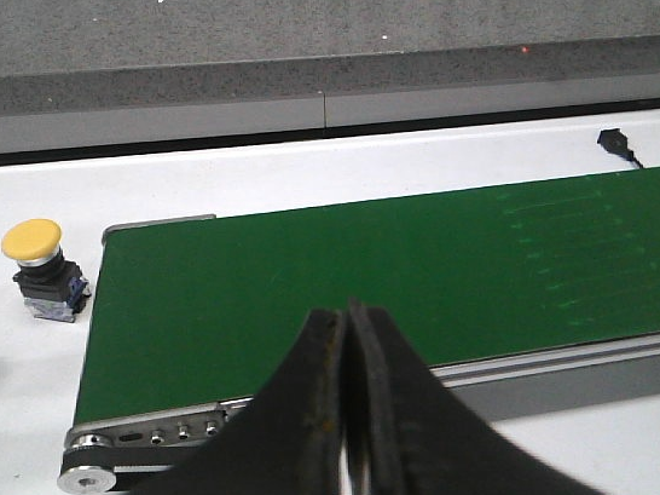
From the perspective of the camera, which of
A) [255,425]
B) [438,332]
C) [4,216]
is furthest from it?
[4,216]

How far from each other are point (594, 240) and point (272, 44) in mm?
345

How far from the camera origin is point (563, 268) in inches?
15.53

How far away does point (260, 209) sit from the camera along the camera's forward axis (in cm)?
54.5

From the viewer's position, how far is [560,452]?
1.247 ft

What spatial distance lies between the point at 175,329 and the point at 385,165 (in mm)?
298

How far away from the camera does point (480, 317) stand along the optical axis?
14.45 inches

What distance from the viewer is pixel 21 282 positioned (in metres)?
0.43

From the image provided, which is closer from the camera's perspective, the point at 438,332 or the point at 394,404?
the point at 394,404

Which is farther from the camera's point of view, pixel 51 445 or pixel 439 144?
pixel 439 144

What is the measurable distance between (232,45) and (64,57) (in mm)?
155

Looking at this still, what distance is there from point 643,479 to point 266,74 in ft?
1.44

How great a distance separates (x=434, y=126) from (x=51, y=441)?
17.89 inches

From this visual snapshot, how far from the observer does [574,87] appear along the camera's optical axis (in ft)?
2.04

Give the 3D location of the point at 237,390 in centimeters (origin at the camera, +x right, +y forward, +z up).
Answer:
(-5.1, 33.6, -7.9)

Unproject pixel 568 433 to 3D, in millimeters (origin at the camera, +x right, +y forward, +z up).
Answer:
(153, 388, -119)

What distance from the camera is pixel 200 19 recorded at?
0.61m

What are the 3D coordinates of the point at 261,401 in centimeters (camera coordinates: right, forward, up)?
(-0.9, 8.3, -2.1)

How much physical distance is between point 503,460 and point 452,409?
12mm

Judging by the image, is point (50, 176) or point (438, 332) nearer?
point (438, 332)

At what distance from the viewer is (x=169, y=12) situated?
0.62 m

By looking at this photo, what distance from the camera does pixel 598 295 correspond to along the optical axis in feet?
1.24

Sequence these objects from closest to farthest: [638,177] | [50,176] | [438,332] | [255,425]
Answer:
1. [255,425]
2. [438,332]
3. [638,177]
4. [50,176]
